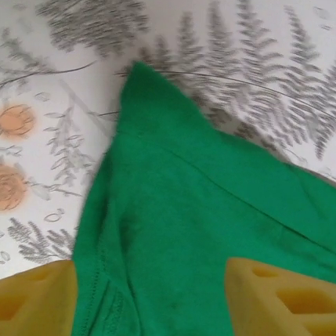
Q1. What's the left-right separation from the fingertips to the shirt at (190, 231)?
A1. 26 mm right.

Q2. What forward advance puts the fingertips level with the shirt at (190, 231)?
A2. Roughly 82 mm.

